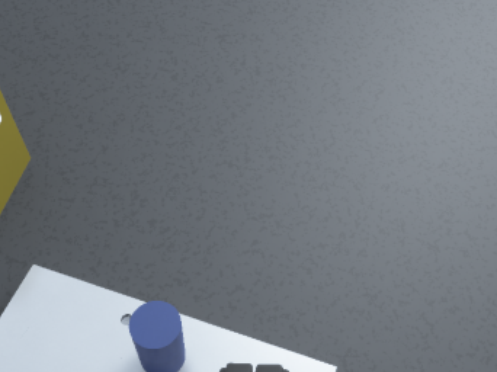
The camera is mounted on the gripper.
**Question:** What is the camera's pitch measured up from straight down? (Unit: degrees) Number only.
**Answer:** 35

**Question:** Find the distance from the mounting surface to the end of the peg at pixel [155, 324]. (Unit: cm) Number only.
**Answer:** 4.0

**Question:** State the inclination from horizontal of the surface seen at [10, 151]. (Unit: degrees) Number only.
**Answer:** 90

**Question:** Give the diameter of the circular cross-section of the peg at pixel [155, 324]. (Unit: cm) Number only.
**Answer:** 2.0

